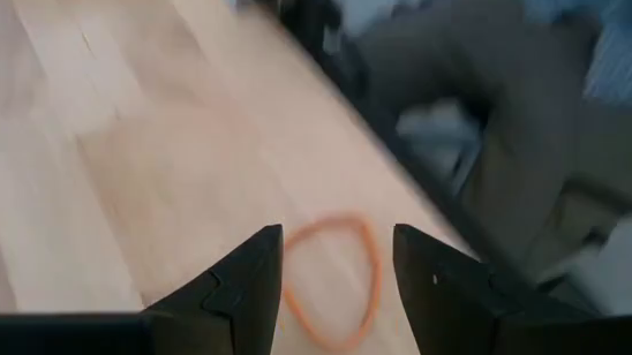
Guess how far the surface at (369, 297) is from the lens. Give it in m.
0.181m
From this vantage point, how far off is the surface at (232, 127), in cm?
21.8cm
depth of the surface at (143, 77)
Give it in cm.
22.7cm
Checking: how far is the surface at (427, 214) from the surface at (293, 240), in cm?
7.5cm
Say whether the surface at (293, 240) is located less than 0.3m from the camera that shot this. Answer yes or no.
Yes
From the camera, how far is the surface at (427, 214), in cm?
20.7cm
